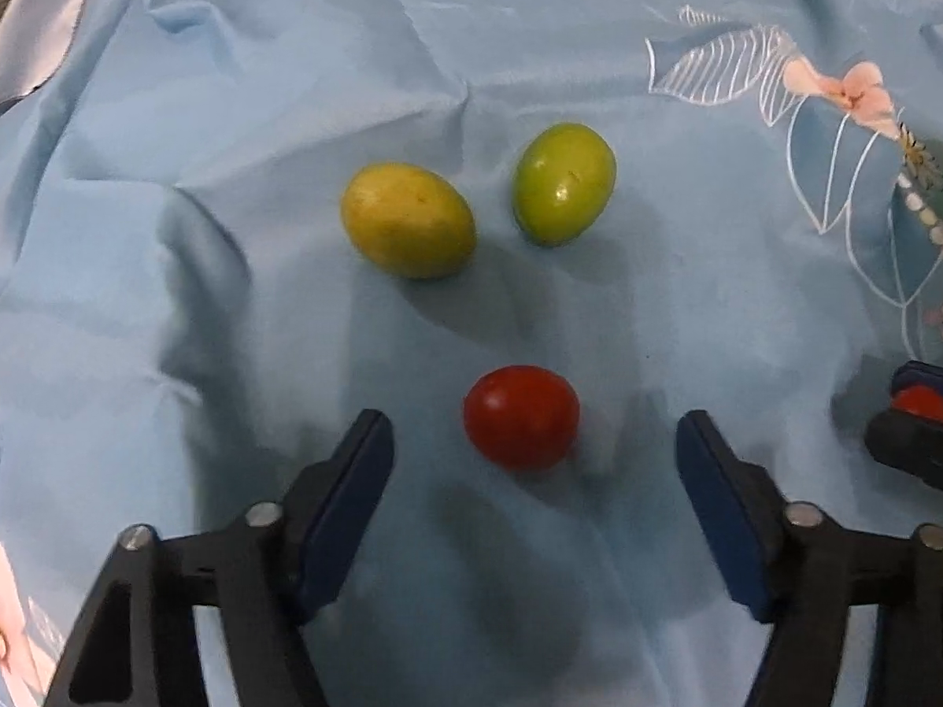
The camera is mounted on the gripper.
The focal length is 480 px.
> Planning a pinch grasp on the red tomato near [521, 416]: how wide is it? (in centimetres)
3.0 cm, roughly.
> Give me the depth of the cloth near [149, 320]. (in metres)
It's roughly 0.103 m from the lens.
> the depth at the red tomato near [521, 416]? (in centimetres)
That's 11.6 cm.
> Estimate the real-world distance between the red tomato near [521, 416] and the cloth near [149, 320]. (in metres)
My estimate is 0.109 m.
